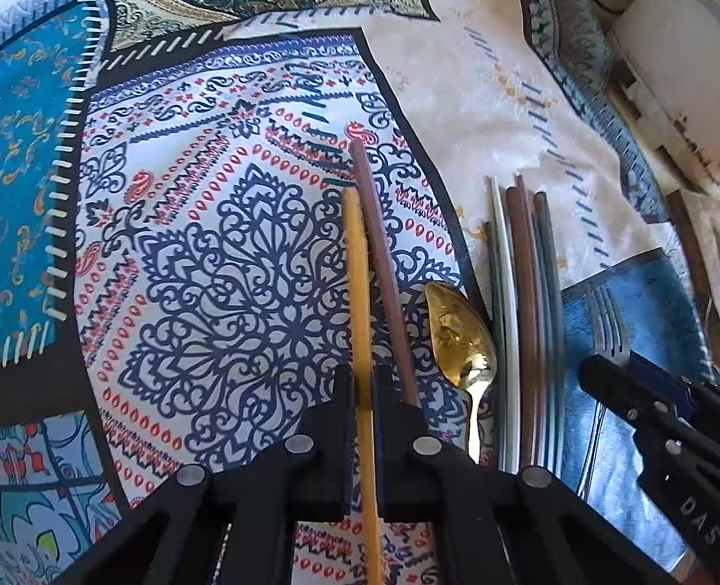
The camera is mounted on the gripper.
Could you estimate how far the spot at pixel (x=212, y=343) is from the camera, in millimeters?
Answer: approx. 125 millimeters
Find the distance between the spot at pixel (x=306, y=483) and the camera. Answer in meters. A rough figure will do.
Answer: approx. 0.07 meters
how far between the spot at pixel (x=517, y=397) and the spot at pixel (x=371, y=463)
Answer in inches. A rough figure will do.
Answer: approx. 3 inches
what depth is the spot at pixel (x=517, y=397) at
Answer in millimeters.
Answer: approx. 139 millimeters
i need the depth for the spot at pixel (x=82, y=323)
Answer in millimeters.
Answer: approx. 113 millimeters
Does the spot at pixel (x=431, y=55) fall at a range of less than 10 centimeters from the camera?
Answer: no
